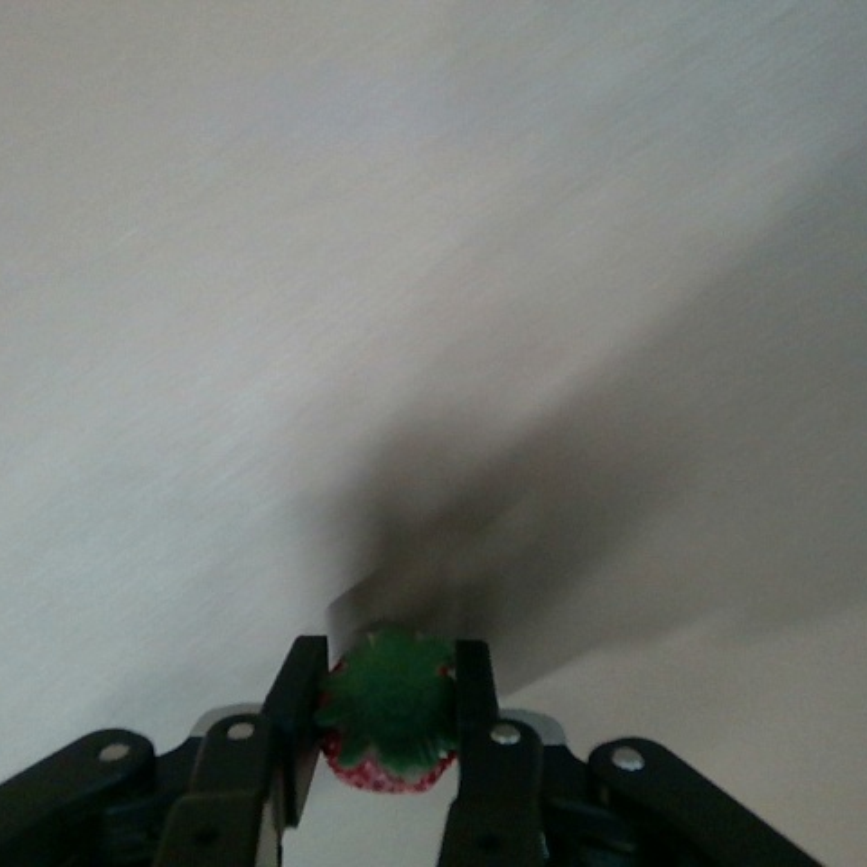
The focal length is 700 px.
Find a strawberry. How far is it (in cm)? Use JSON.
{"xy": [385, 734], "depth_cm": 12.6}
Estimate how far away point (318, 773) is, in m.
0.172
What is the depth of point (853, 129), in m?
0.119
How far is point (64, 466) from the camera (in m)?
0.158
